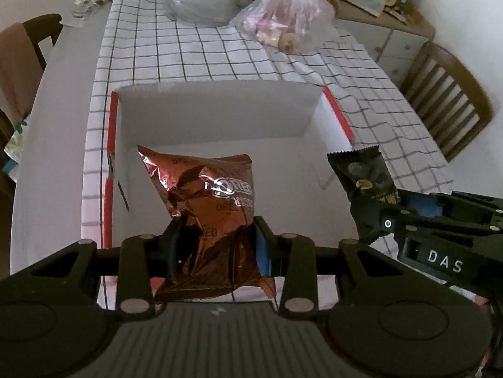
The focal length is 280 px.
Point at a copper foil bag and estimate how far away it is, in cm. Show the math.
Location: (209, 191)
Edge pixels: (199, 157), (215, 296)
Size in the image = sqrt((215 - 199)^2 + (296 - 157)^2) = 140 px
Actual size: about 7.3 cm
Distance = focal length * actual size / size in the image = 280 * 7.3 / 140 = 14.6 cm
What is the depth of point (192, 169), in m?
0.147
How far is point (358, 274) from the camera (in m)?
0.069
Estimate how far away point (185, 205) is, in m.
0.140
